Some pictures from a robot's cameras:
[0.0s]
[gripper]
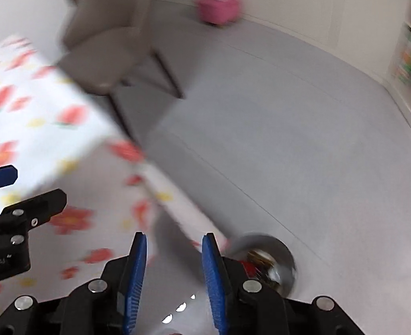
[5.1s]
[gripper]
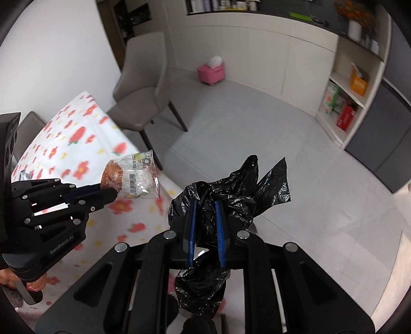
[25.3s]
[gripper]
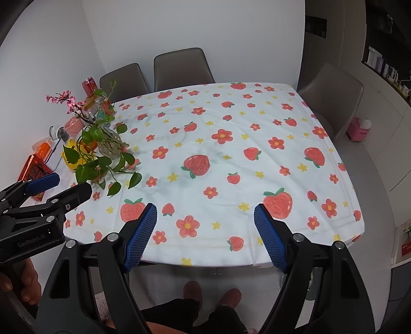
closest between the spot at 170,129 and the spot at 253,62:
The spot at 170,129
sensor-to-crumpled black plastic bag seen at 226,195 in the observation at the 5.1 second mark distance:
12 cm
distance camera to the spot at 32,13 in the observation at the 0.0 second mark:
89 cm
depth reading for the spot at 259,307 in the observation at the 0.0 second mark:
7 cm
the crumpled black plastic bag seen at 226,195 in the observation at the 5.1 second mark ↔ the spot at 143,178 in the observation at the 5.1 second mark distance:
9 cm
